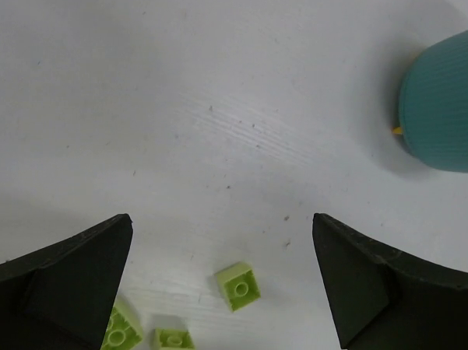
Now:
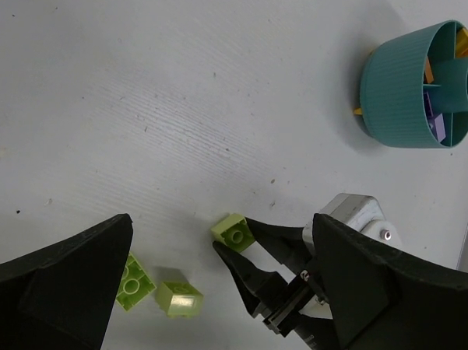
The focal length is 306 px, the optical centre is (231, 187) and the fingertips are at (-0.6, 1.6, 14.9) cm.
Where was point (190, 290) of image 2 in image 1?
[185, 341]
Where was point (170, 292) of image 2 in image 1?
[159, 345]
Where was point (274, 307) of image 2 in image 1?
out of view
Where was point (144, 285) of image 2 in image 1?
[131, 336]
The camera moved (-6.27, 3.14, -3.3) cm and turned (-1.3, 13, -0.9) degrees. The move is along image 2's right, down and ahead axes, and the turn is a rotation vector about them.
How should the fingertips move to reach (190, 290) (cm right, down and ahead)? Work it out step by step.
In image 1: (185, 341)
Lens distortion: small
Corrected for the turn = (185, 341) rotated by (1.3, -13, 0.9) degrees = (109, 340)
Disparity in x = 109 - 190 = -81 px
Pixels from centre = 109 - 231 = -122 px
Depth = (focal length * move right - pixels from centre * move ahead) / disparity = (306 * (-6.27) - (-122) * (-3.3)) / (-81) = (-1918.62 - 402.6) / (-81) = -2321.22 / (-81) = 28.7 cm
Right of the camera = (x - centre x) * depth / focal length = (190 - 231) * 28.7 / 306 = -3.8 cm
Down from the camera = (y - centre y) * depth / focal length = (290 - 187) * 28.7 / 306 = 9.7 cm
From the fingertips = (right, down, depth) - fingertips = (-3.8, 9.7, 28.7) - (-0.6, 1.6, 14.9) = (-3.2, 8.1, 13.8) cm
If I closed now, would that point be between the fingertips? no
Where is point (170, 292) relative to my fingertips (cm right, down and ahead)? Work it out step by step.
In image 1: (159, 345)
Lens distortion: small
Corrected for the turn = (159, 345) rotated by (1.3, -13, 0.9) degrees = (79, 348)
Disparity in x = 79 - 170 = -91 px
Pixels from centre = 79 - 231 = -152 px
Depth = (focal length * move right - pixels from centre * move ahead) / disparity = (306 * (-6.27) - (-152) * (-3.3)) / (-91) = (-1918.62 - 501.6) / (-91) = -2420.22 / (-91) = 26.6 cm
Right of the camera = (x - centre x) * depth / focal length = (170 - 231) * 26.6 / 306 = -5.3 cm
Down from the camera = (y - centre y) * depth / focal length = (292 - 187) * 26.6 / 306 = 9.1 cm
From the fingertips = (right, down, depth) - fingertips = (-5.3, 9.1, 26.6) - (-0.6, 1.6, 14.9) = (-4.7, 7.5, 11.7) cm
If I closed now, would that point be between the fingertips? no
